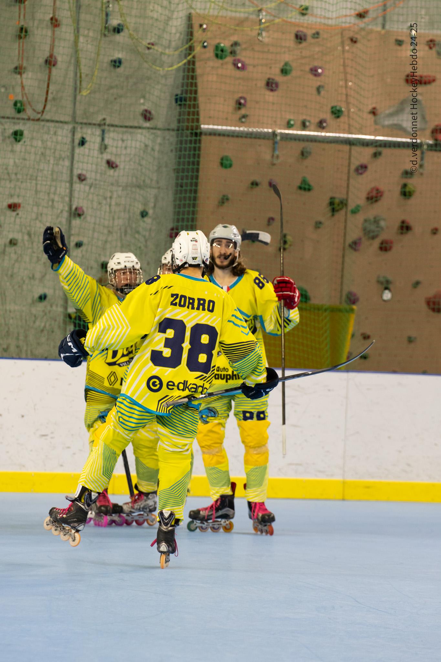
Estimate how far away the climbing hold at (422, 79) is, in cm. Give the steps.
Edge pixels: (404, 78), (436, 80)
Real size ≈ 28.5 cm
Size in the image = sqrt((436 - 404)^2 + (80 - 78)^2) = 32 px
Focal length ≈ 1580 px
Depth = focal length * real size / size in the image = 1580 * 28.5 / 32 = 1407.2 cm
